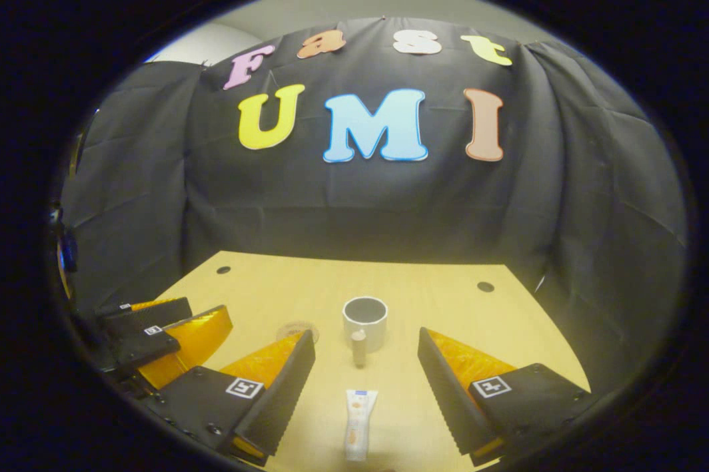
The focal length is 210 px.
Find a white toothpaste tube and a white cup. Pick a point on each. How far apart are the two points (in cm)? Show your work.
White toothpaste tube: at (360, 398), depth ≈ 25.1 cm
White cup: at (364, 310), depth ≈ 39.0 cm
Offset across the image ≈ 13.0 cm
Depth offset = 39.0 − 25.1 = 13.9 cm
Distance = √(offset across the image² + depth offset²) = √(13.0² + 13.9²) = 19.0 cm
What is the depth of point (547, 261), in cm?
66.6
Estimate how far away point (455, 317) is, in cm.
43.6
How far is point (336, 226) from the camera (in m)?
0.746
